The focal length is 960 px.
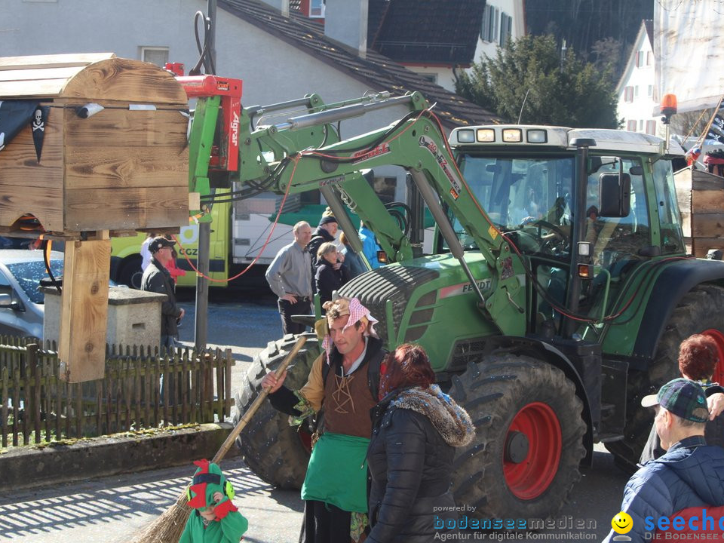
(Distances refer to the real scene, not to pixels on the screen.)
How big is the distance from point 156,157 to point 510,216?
3.36m

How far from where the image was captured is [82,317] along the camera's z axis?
4807 mm

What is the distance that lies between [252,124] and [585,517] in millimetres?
3634

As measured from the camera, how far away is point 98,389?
25.8 ft

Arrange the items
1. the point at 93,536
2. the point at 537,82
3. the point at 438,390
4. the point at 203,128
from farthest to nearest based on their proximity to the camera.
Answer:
1. the point at 537,82
2. the point at 93,536
3. the point at 203,128
4. the point at 438,390

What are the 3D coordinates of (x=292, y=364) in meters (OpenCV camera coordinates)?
(-0.49, 0.66, 6.76)

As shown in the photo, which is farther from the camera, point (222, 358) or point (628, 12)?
point (628, 12)

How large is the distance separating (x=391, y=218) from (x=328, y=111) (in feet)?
5.18

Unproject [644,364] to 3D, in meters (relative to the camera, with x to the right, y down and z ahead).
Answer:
(2.14, 0.71, 7.22)

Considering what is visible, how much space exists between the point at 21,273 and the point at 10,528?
17.5ft

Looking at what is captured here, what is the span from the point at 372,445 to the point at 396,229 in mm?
3481

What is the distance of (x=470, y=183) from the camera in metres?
7.52

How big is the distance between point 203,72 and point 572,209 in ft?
12.9

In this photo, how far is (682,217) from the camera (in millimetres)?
9483

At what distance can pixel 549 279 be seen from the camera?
290 inches

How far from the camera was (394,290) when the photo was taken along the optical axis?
6.59 metres

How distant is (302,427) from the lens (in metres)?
6.90

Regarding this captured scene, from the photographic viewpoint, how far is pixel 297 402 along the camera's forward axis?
17.0 feet

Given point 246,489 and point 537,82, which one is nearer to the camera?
point 246,489

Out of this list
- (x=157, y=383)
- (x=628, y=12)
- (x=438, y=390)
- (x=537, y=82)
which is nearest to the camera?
(x=438, y=390)

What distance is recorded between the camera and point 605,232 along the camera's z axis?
745 cm

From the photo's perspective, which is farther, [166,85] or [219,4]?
[219,4]

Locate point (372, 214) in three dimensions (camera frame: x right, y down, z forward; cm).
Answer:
(8, -43, 722)
